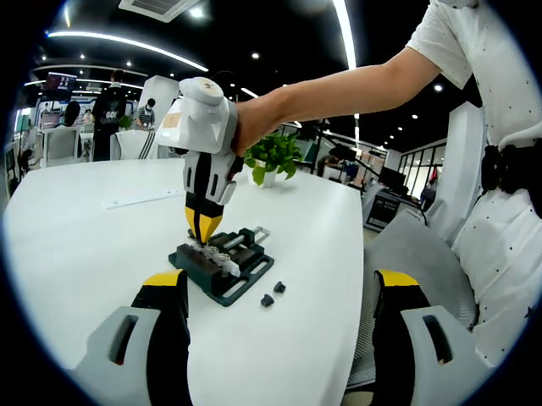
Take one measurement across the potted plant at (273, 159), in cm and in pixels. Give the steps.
Physical size ≈ 24.3 cm
Edge pixels: (252, 169), (297, 148)
Apparent size = √((297 − 252)² + (169 − 148)²) = 50 px
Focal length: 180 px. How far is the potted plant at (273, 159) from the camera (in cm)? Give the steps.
Depth = focal length × physical size ÷ apparent size = 180 × 24.3 ÷ 50 = 87.5 cm
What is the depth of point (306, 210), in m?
0.71
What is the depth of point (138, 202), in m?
0.39
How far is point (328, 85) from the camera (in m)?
0.20
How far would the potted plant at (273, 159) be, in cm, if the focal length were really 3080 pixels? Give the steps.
Depth = focal length × physical size ÷ apparent size = 3080 × 24.3 ÷ 50 = 1496.9 cm
